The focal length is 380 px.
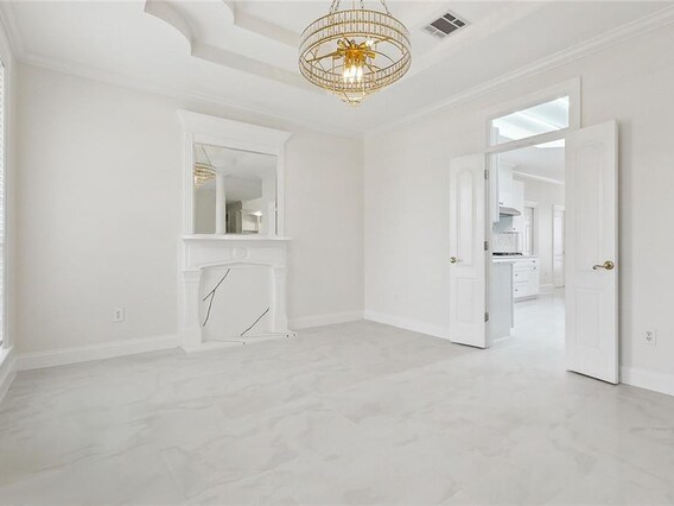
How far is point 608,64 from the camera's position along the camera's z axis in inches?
122

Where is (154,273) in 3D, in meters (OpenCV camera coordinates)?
(-1.89, 0.22, 3.96)

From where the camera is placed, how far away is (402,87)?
4.04 metres

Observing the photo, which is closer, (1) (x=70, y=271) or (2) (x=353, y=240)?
(1) (x=70, y=271)

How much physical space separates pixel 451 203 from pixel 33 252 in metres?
4.11

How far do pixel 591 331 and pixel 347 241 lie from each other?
10.5 ft

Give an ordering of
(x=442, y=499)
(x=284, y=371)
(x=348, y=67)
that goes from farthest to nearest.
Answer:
(x=284, y=371)
(x=348, y=67)
(x=442, y=499)

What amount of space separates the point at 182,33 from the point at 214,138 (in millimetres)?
1337

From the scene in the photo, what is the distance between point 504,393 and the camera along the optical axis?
278 centimetres

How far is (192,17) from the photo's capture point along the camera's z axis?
3064 millimetres

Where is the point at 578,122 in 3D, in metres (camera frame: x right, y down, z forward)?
(2.06, -1.11, 3.26)

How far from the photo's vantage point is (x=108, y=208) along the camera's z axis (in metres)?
3.71

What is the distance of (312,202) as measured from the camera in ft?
17.0

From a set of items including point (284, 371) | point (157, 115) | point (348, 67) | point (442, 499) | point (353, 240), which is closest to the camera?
point (442, 499)

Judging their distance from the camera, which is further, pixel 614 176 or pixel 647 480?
pixel 614 176

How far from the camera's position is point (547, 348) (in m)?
4.00

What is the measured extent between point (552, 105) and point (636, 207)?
265 cm

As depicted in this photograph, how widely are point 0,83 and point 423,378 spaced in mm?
3965

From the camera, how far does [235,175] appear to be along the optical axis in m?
4.51

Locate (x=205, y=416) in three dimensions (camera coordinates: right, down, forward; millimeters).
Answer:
(-833, 1036, 2424)

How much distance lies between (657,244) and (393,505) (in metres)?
2.72

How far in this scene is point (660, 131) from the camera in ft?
9.26

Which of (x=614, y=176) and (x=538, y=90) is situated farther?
(x=538, y=90)
